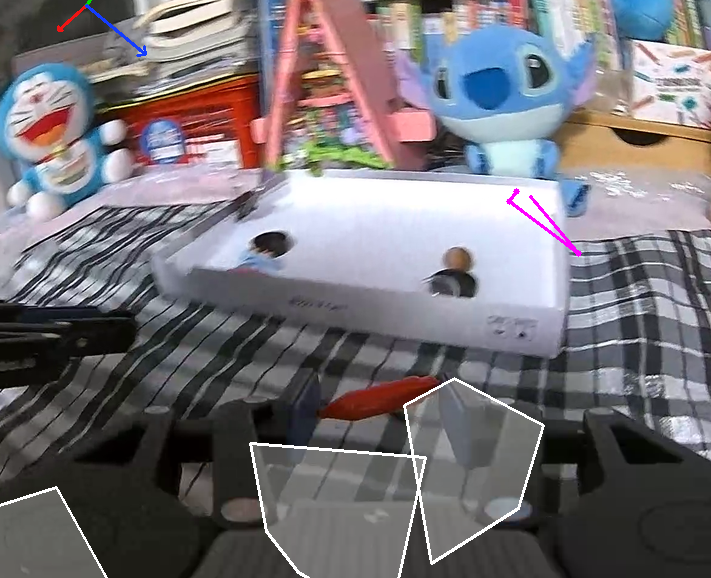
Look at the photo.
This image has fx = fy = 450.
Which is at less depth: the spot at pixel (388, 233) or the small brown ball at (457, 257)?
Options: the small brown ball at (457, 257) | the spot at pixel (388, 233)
the small brown ball at (457, 257)
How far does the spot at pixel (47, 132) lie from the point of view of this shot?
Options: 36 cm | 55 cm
55 cm
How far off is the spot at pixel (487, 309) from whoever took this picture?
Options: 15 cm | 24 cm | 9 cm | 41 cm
24 cm
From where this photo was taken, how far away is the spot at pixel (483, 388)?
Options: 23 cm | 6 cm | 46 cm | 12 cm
23 cm
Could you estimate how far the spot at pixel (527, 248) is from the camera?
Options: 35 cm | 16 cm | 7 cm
35 cm
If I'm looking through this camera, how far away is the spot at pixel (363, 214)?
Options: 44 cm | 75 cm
44 cm
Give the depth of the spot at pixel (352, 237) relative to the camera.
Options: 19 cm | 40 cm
40 cm
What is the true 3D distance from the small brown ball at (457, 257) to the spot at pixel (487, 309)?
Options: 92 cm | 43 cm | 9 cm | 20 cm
9 cm
